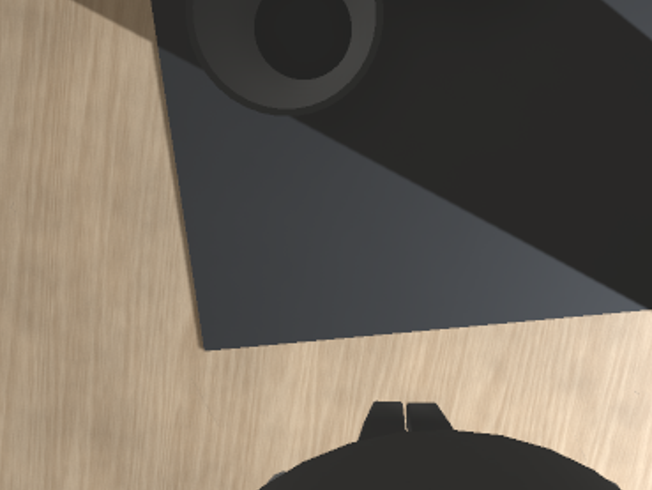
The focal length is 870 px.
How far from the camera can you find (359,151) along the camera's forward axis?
1.507 feet

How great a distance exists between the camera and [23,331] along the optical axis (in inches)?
19.26

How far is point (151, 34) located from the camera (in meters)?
0.457

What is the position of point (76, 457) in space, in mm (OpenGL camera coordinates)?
(-144, -123, -501)

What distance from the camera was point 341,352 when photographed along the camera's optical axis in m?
0.482

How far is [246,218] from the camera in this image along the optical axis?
1.538 ft

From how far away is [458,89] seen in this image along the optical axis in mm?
451

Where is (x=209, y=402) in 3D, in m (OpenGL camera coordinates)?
(-0.066, -0.089, -0.491)

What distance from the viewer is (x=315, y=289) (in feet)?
1.554

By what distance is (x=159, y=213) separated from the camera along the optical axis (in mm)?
473

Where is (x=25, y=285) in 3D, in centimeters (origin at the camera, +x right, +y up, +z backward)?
(-16.5, -2.3, -48.4)

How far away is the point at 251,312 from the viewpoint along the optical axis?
478mm
